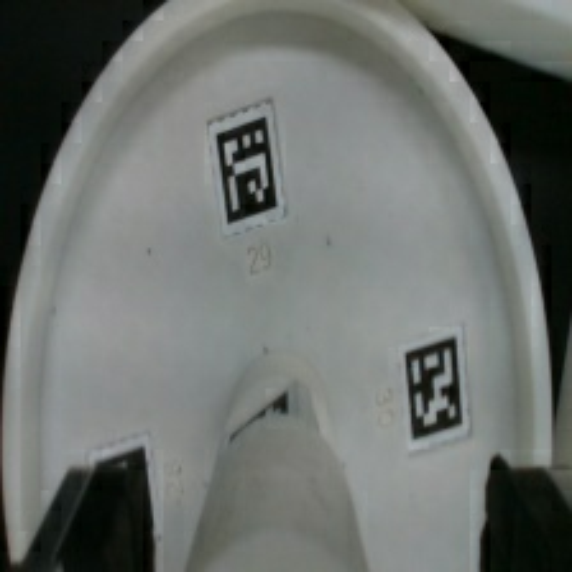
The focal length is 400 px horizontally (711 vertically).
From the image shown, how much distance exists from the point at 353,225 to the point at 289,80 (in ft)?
0.132

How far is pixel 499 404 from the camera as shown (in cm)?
16.3

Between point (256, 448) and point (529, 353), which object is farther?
point (529, 353)

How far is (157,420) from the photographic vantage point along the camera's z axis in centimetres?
16.1

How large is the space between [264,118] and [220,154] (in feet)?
0.061

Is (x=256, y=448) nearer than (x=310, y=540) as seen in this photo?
No

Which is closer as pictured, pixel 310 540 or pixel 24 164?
pixel 310 540

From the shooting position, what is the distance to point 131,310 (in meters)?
0.159

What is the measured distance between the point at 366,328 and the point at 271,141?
0.183 feet

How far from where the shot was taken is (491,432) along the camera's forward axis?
0.164 m

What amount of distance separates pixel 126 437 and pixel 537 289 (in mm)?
160

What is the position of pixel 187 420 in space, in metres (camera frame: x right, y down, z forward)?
(-0.041, 0.031, 0.162)

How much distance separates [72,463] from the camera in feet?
0.529

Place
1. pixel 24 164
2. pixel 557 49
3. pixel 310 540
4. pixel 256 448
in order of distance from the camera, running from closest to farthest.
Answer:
pixel 310 540 → pixel 256 448 → pixel 557 49 → pixel 24 164

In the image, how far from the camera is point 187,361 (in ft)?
0.526

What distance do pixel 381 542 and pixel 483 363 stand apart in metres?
0.058

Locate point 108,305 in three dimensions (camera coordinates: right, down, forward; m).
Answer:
(-0.071, 0.005, 0.159)

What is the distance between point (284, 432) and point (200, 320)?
0.241ft

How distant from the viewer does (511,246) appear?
153 millimetres

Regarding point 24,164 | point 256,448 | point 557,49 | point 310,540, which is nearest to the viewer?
point 310,540

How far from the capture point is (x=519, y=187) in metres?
0.161

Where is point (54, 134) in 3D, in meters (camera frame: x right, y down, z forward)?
(-0.092, -0.033, 0.159)

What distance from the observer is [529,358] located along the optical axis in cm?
15.7
